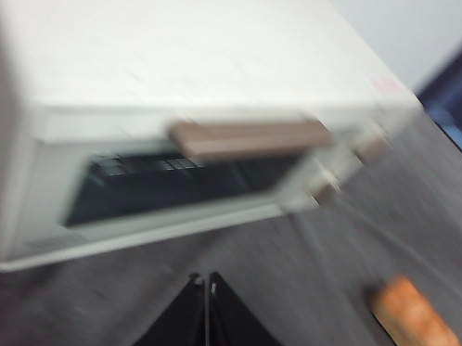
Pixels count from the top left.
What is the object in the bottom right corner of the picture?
It is a blurry orange-brown block-shaped object.
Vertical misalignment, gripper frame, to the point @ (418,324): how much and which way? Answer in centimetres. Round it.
down 23
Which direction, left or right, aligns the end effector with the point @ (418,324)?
right
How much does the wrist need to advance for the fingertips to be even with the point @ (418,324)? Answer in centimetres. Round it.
27
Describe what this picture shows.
A blurry view of a white, oven-like box with a brown handle, a dark window and knobs on its front, standing on a dark grey surface, with the dark tips of a gripper at the bottom edge.
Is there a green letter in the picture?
No, there is no green letter in view.
